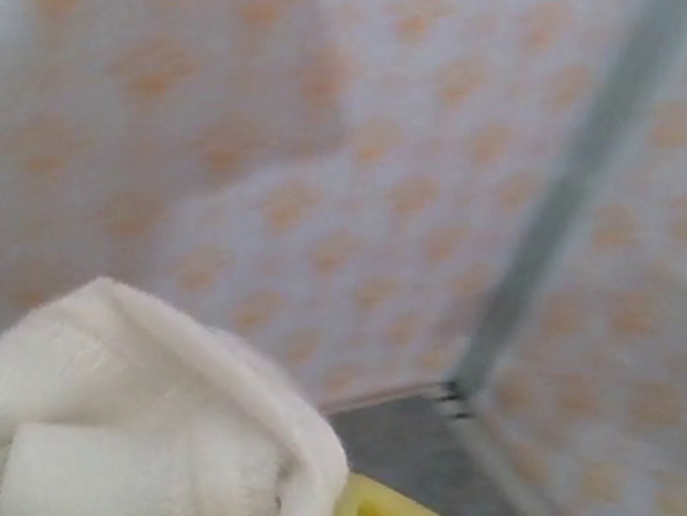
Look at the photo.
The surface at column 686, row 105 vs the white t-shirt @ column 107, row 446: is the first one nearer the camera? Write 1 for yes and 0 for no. 0
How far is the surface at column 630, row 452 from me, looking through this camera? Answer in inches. It's roughly 32.8 inches from the lens.
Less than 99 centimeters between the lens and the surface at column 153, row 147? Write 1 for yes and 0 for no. 1
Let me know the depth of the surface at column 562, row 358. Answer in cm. About 89.5 centimeters from the camera.
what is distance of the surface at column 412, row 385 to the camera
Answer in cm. 96.1 centimeters from the camera.
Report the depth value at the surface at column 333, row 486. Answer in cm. The depth is 7.6 centimeters.
